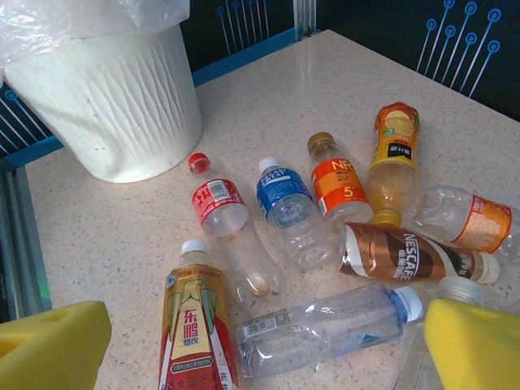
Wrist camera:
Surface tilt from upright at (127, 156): 4°
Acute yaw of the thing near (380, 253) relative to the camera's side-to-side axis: 8°
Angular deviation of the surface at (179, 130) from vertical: 4°
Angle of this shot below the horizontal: 51°
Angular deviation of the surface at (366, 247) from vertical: 65°
